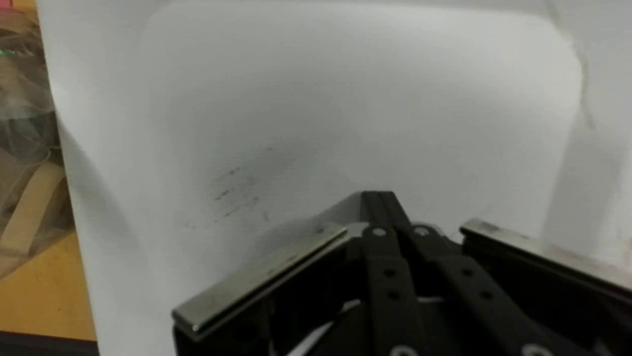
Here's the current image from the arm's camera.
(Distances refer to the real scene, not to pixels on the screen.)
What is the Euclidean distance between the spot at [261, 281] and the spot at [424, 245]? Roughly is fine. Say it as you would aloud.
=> six centimetres
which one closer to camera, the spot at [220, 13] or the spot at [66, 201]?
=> the spot at [220, 13]
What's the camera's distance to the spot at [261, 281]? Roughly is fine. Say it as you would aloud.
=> ten centimetres
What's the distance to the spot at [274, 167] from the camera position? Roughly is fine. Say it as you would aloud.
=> seventeen centimetres
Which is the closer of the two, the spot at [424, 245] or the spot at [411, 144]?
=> the spot at [424, 245]
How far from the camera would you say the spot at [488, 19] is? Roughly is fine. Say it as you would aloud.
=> fifteen centimetres
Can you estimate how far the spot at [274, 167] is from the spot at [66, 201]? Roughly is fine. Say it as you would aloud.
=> eleven centimetres
